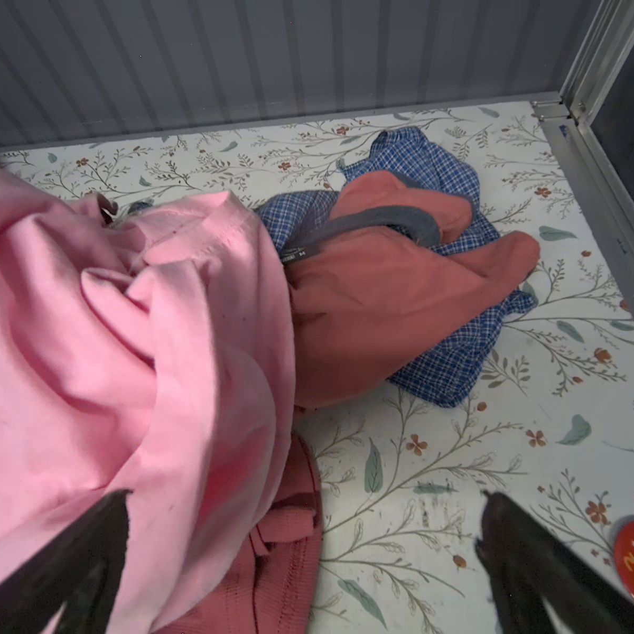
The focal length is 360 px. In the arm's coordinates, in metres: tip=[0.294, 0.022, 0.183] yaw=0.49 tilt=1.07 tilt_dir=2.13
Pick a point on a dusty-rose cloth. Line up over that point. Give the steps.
Dusty-rose cloth: pixel (382, 298)
Going straight down, the gripper lands at: (332, 547)
Offset right in the picture ≈ 0.044 m
Offset up in the picture ≈ 0.132 m
Picture right, in the arm's axes = (cos(yaw), sin(yaw)) = (cos(0.49), sin(0.49)) = (0.882, 0.471)
Picture up, in the arm's axes = (-sin(yaw), cos(yaw)) = (-0.471, 0.882)
Move = offset right * picture right + offset up * picture up = 0.044 * (0.882, 0.471) + 0.132 * (-0.471, 0.882) = (-0.023, 0.137) m
Target = tip + move = (0.294, 0.022) + (-0.023, 0.137) = (0.271, 0.159) m
Length of the move = sqrt((-0.023)^2 + 0.137^2) = 0.139 m
Already lined up (within 0.02 m)? 0.139 >= 0.02, so no
